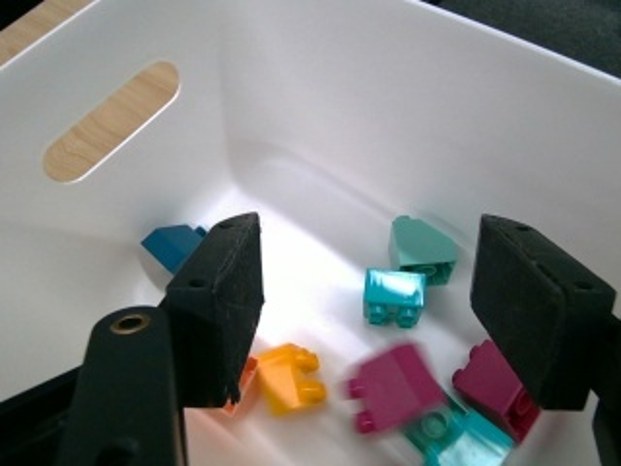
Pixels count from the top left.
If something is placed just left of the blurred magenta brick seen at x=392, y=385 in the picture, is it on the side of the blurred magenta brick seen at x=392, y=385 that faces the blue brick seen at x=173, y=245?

yes

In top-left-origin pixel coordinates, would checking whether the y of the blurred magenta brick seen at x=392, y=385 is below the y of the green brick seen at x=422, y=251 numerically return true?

no

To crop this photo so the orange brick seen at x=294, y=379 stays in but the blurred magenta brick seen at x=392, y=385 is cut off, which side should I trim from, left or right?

right

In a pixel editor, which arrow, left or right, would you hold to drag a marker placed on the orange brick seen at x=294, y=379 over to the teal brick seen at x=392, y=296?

right

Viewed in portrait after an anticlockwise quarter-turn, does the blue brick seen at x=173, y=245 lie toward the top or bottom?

bottom

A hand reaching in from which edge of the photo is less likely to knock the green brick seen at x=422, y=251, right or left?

left

